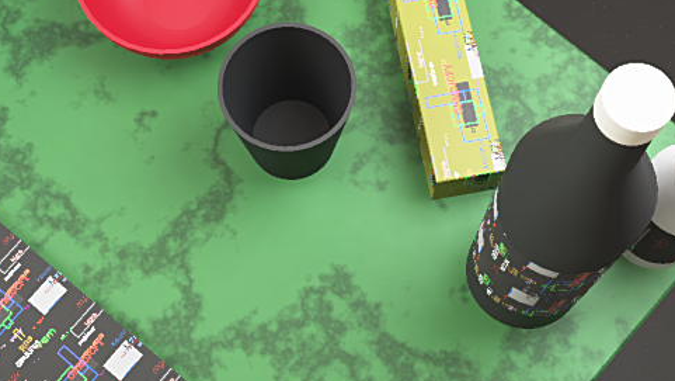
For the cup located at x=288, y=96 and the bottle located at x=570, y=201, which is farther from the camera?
the cup
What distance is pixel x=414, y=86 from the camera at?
75.8 centimeters
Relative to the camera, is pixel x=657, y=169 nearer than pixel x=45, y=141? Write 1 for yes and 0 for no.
1
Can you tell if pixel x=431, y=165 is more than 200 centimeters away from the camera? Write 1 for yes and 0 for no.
0
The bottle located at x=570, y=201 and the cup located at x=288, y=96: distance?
28.9 centimeters
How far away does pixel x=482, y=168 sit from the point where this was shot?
74.0 centimeters
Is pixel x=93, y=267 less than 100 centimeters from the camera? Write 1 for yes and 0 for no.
1
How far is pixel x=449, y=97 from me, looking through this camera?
75.4 centimeters
